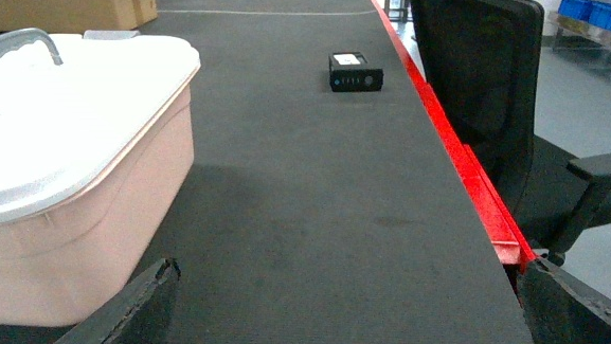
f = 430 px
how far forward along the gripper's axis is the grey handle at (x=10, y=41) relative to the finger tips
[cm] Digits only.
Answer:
27.8
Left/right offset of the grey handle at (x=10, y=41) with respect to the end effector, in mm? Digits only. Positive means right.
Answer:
-261
